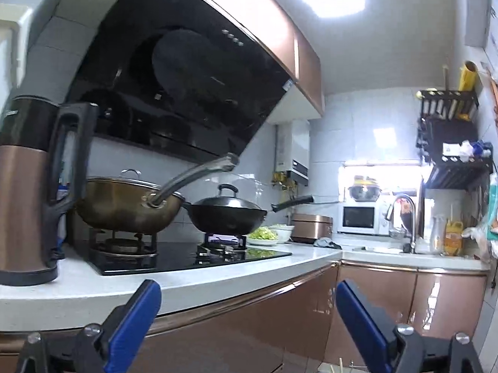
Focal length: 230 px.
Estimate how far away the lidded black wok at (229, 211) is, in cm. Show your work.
True size ≈ 21.9 cm
Edge pixels: (196, 228), (250, 201)
Apparent size = √((250 − 196)² + (228 − 201)²) = 60 px
Distance = focal length × true size ÷ apparent size = 230 × 21.9 ÷ 60 = 84.0 cm
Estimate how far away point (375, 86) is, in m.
1.568
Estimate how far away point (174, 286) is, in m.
0.346
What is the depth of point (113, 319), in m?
0.073
